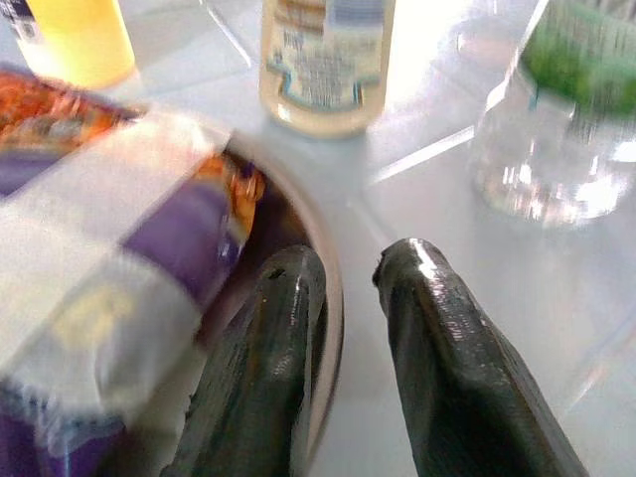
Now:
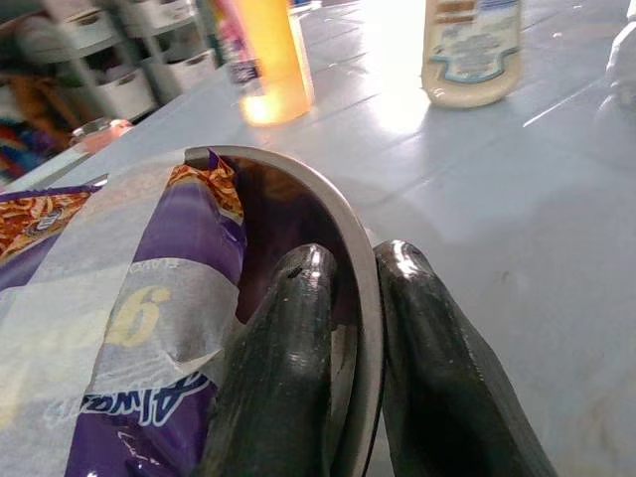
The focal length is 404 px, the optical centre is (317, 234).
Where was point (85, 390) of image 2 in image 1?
moved
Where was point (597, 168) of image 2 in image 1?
hidden
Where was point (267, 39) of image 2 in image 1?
out of view
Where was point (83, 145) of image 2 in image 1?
out of view
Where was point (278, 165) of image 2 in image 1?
moved
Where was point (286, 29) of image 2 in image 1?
out of view
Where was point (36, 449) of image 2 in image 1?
out of view
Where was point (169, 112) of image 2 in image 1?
out of view
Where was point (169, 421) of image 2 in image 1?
on the gripper
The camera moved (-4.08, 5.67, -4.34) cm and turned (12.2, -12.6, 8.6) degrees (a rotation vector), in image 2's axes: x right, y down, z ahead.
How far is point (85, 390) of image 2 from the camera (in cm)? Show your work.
Same point in image 1: it moved, so can't triangulate
Depth ~ 8.5 cm
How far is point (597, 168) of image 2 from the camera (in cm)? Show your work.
Same point in image 1: hidden, so can't triangulate
Depth ~ 17.0 cm
